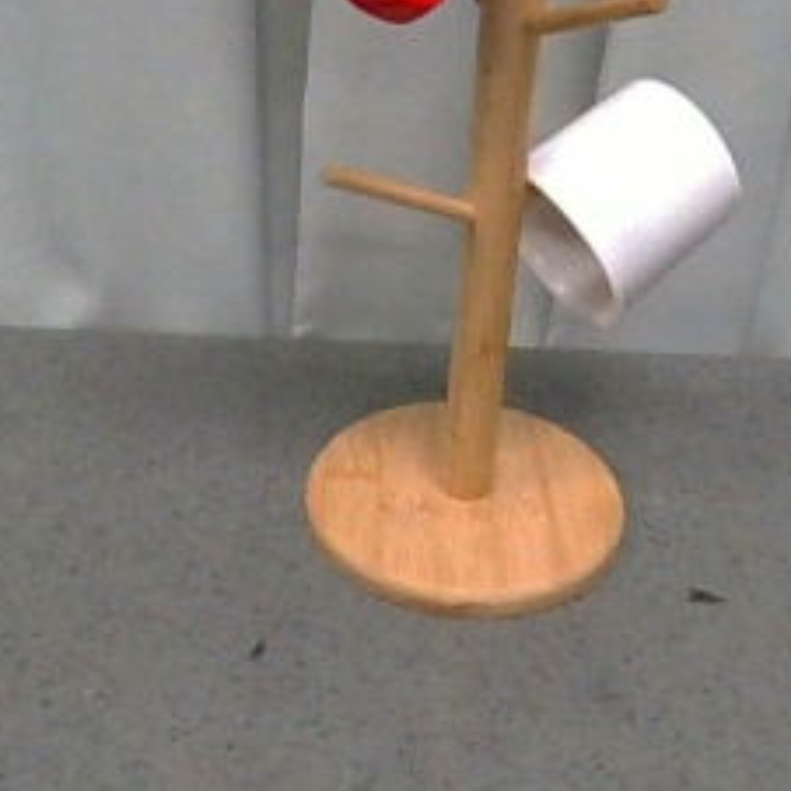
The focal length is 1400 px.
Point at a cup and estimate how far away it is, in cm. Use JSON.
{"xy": [631, 183], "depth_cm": 49.7}
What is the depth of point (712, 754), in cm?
48.0
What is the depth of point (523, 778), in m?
0.466
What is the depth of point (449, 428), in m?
0.558
